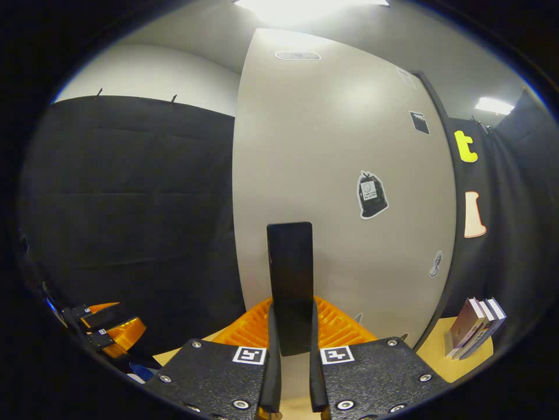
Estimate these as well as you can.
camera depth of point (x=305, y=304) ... 11.8 centimeters
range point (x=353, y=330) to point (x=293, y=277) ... 5.7 centimeters
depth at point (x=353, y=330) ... 7.8 centimeters
